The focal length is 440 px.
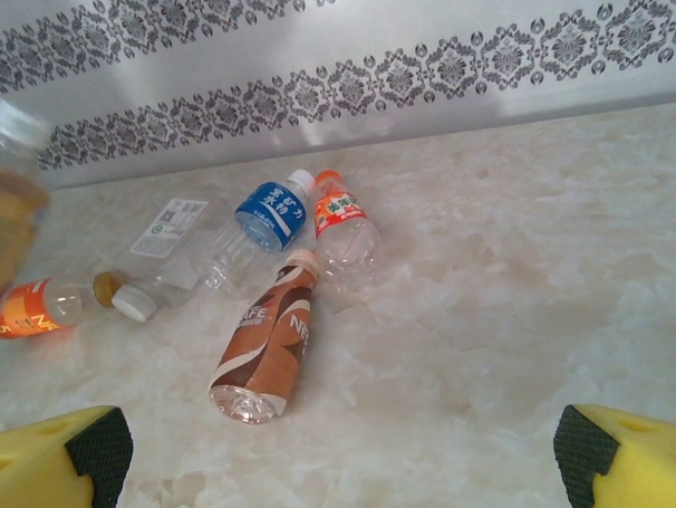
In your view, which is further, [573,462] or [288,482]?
[288,482]

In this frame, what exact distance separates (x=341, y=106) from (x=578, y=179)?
0.944 ft

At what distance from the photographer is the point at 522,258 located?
378 millimetres

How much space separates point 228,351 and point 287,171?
31.1 cm

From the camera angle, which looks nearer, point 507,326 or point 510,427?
point 510,427

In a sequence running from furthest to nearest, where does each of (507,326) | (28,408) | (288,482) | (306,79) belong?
(306,79), (28,408), (507,326), (288,482)

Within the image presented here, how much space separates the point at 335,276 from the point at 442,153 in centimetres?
21.5

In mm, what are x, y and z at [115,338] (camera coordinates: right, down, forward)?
(-239, 91, 468)

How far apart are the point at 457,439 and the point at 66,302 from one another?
424 mm

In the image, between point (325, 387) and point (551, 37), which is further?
point (551, 37)

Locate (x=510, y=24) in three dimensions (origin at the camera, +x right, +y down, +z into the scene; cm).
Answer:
(17.6, -23.5, 44.7)

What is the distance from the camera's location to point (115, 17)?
528mm

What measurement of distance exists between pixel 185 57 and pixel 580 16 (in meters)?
0.45

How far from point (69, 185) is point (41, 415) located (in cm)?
48.1

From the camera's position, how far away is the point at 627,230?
36.4 cm

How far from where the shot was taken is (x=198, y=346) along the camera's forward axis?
1.392 feet

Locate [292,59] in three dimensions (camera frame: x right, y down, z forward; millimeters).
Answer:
(-54, -230, 524)

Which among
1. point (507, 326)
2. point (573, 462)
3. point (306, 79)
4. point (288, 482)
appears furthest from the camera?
point (306, 79)

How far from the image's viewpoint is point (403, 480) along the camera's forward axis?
0.944 feet

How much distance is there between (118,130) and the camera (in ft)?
2.16

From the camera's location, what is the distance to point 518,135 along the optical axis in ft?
1.61

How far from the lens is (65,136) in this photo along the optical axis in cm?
69.0

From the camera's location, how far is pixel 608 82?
1.536 ft
